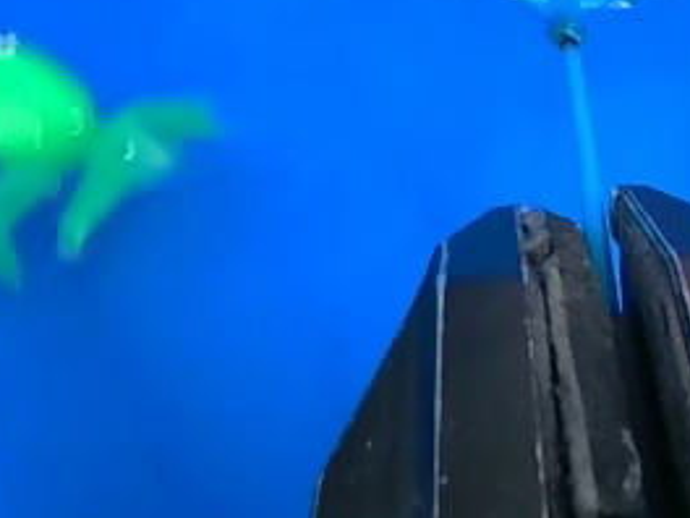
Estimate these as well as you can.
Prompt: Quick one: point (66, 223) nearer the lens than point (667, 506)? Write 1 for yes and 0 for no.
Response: 0

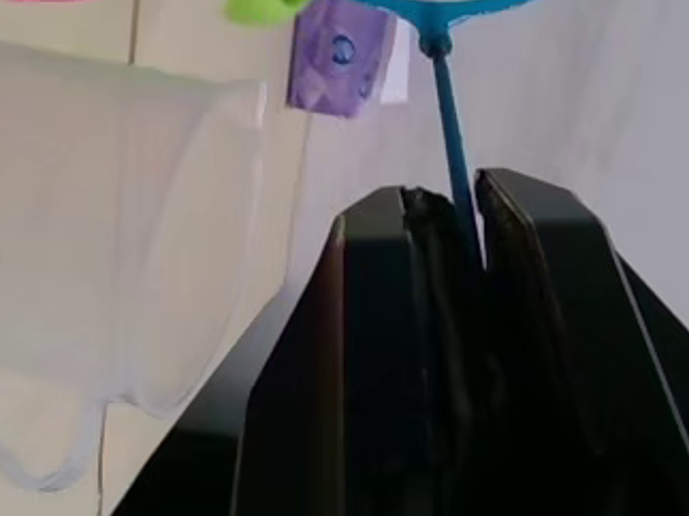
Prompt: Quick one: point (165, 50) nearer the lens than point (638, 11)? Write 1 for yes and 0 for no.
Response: 1

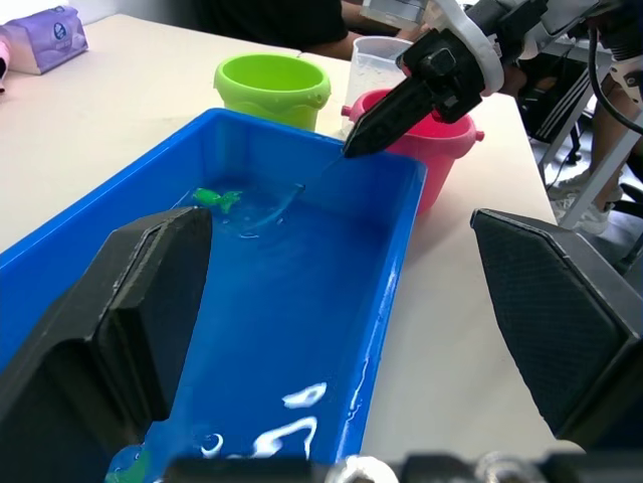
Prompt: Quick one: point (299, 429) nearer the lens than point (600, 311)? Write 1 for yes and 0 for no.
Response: 0

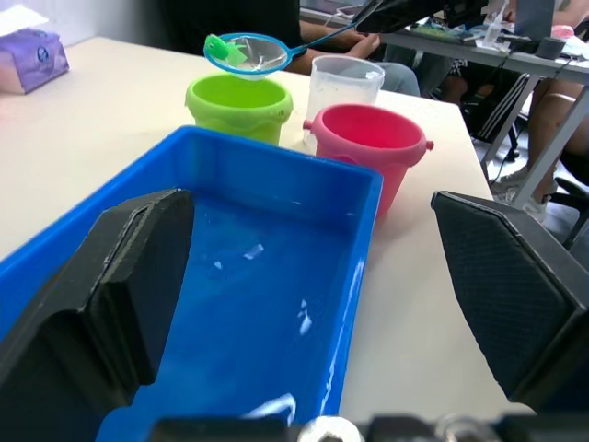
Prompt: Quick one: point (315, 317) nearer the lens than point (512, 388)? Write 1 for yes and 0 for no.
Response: 0

